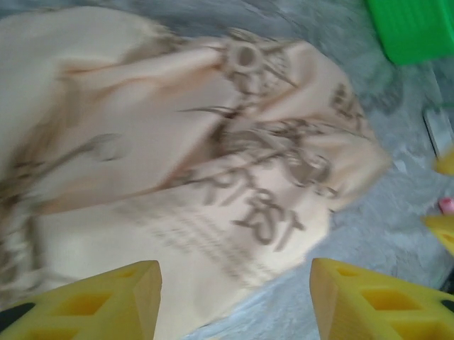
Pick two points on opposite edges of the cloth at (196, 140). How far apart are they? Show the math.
Real size: about 18.6 cm
Edge pixels: (196, 39), (196, 327)
Size in the image = 327 - 39 = 288 px
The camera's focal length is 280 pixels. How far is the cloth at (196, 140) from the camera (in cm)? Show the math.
Distance = focal length * real size / size in the image = 280 * 18.6 / 288 = 18.1 cm
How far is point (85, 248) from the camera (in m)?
0.136
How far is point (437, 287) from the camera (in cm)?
43.9
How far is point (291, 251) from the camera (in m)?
0.172
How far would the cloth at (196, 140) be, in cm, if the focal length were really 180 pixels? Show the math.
Distance = focal length * real size / size in the image = 180 * 18.6 / 288 = 11.6 cm
